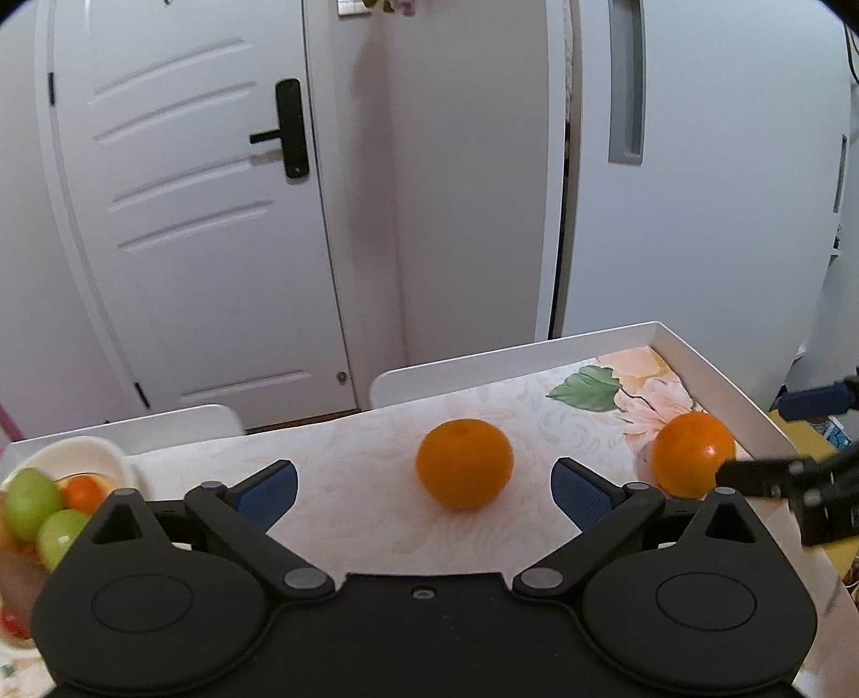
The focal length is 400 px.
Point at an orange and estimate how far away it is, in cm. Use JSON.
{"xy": [463, 461], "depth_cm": 22.1}
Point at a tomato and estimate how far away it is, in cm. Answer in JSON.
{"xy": [91, 497], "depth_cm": 20.5}
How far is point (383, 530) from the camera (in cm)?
22.8
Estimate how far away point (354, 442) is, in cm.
28.8
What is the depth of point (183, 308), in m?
1.052
